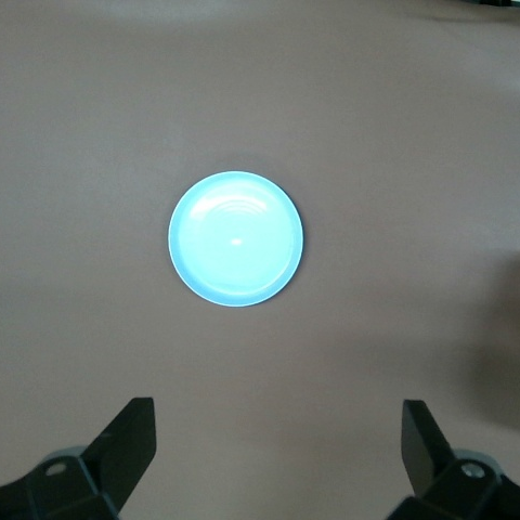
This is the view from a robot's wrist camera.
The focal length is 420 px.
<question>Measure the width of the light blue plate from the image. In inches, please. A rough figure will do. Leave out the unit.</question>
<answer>7</answer>
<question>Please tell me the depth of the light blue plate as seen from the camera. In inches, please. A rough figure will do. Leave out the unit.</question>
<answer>23</answer>
